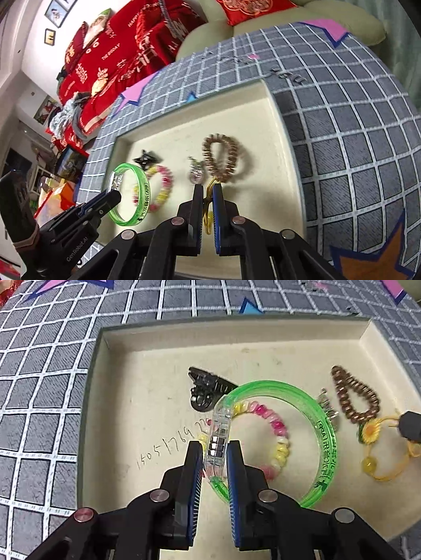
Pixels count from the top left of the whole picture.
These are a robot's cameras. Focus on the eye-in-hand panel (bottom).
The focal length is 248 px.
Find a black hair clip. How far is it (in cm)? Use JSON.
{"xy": [207, 387], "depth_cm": 18.9}
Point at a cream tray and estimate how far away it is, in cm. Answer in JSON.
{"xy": [132, 359], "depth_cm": 21.8}
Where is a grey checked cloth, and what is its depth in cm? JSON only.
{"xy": [24, 399], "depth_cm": 18.5}
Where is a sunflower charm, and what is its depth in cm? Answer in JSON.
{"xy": [370, 432], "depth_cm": 17.5}
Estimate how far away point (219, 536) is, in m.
0.14
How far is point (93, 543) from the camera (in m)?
0.06
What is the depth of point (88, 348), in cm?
22.7
